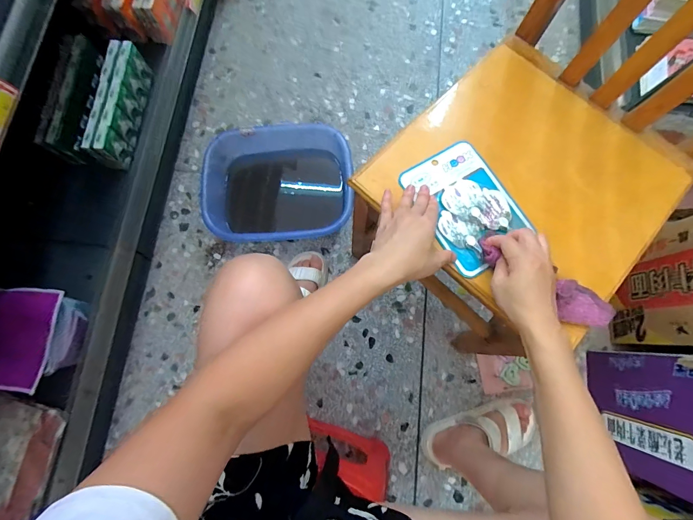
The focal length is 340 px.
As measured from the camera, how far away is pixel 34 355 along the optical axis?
0.62m

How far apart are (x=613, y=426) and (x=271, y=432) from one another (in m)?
0.72

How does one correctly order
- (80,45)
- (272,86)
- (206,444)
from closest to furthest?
(206,444) < (80,45) < (272,86)

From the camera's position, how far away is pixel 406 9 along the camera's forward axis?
1059 mm

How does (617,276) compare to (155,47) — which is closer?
(617,276)

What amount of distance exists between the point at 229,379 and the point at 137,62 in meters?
0.86

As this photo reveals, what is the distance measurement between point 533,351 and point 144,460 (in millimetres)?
365

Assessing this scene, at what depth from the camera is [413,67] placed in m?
1.00

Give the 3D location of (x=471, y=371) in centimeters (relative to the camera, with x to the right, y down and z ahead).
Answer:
(29.3, 26.2, 79.7)

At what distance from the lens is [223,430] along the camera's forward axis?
274 mm

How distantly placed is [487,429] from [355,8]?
4.004ft

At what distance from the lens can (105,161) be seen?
0.73m

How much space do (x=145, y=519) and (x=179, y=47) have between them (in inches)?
40.79

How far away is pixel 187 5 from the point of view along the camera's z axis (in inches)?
35.96

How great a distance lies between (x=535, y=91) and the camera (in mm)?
511

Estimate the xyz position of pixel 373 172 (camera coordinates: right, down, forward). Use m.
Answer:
(0.039, -0.129, 0.498)

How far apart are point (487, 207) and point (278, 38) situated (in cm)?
91.2

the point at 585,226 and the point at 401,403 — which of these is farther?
the point at 401,403

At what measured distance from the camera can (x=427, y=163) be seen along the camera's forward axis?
0.50 meters

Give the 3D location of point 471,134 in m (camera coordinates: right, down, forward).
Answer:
(0.186, -0.188, 0.506)

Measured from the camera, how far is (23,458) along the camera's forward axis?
26.37 inches

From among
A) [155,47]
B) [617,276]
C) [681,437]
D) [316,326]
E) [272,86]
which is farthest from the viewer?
[272,86]

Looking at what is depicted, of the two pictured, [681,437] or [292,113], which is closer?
[681,437]
